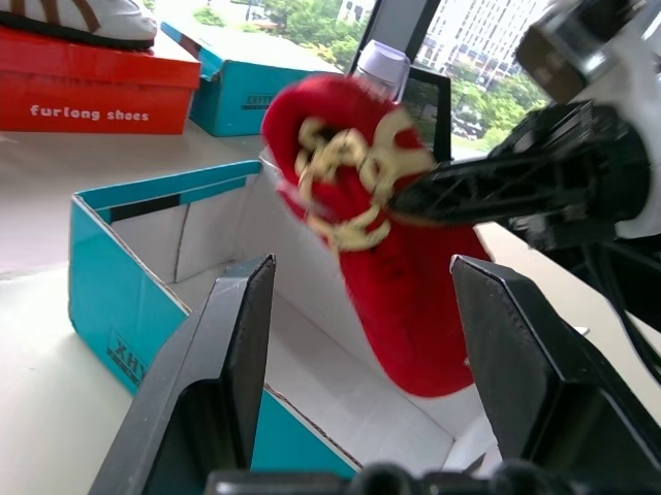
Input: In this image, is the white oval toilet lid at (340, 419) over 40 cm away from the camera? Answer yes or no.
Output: No white oval toilet lid visible.
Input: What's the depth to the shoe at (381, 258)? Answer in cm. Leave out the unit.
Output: 16.9
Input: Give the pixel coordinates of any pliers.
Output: Not in frame.
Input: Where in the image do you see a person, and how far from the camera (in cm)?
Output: Can't see any person.
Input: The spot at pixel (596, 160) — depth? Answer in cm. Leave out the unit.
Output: 15.5
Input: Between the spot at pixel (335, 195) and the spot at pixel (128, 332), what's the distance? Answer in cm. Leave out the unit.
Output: 11.9
